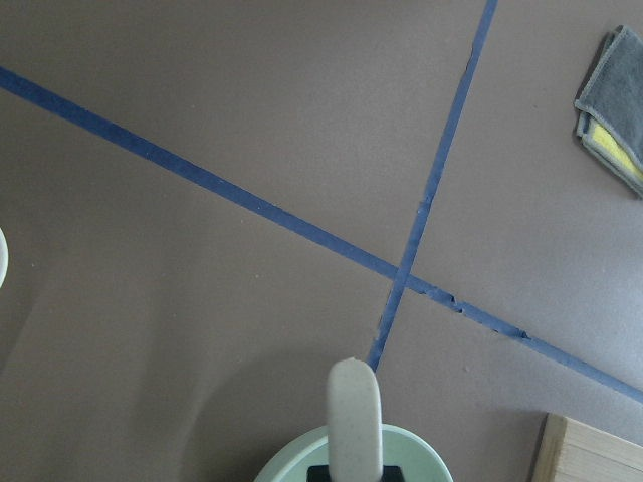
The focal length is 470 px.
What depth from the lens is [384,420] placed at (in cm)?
31.9

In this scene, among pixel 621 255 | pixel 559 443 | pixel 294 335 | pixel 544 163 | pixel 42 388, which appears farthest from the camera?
pixel 621 255

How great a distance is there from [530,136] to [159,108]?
296 mm

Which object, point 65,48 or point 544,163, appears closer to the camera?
point 65,48

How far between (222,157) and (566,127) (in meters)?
0.309

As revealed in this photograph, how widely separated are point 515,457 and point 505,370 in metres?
0.069

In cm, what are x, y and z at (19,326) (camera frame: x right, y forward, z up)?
(-15.1, 23.3, -4.2)

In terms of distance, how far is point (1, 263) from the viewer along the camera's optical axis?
0.223m

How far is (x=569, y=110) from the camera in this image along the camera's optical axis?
1.357 ft

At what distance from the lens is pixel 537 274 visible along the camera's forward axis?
386mm

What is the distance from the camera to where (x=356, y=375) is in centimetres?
15.4

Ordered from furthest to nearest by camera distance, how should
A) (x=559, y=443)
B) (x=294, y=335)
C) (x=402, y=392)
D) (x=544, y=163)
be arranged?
(x=544, y=163) → (x=559, y=443) → (x=402, y=392) → (x=294, y=335)

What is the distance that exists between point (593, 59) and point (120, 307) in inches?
17.81

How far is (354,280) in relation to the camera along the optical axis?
1.029 ft

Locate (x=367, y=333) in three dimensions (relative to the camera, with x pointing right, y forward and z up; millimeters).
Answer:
(31, 316, -61)

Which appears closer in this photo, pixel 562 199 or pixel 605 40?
pixel 562 199

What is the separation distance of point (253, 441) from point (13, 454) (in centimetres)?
12.3

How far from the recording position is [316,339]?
30.0 centimetres

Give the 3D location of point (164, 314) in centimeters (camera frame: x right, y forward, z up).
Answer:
(-8.9, 26.3, -4.0)

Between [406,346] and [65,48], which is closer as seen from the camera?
[65,48]

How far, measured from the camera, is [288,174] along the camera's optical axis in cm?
29.8

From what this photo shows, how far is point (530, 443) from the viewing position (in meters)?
0.374

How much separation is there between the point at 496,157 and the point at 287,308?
21.1 centimetres
